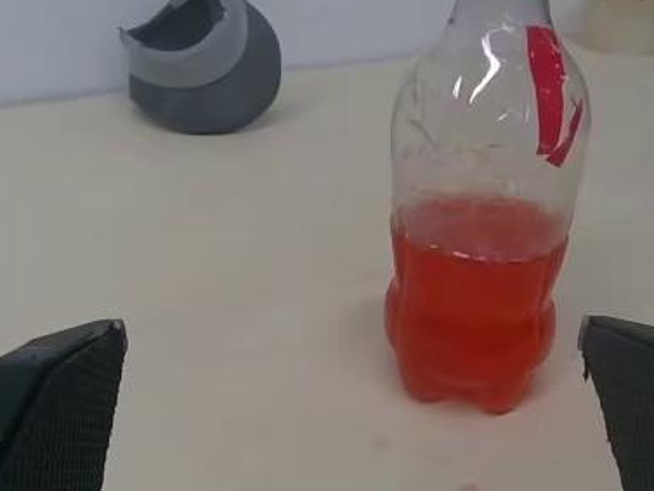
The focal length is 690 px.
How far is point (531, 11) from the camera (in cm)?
19.2
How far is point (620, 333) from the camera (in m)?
0.093
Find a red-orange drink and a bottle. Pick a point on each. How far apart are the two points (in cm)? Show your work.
Red-orange drink: at (479, 261), depth ≈ 22.5 cm
Bottle: at (491, 113), depth ≈ 20.3 cm
Offset in the image plane ≈ 4.3 cm
Depth offset = 22.5 - 20.3 = 2.2 cm
Total distance = √(offset in the image plane² + depth offset²) = √(4.3² + 2.2²) = 4.8 cm
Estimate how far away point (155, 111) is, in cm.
52.4
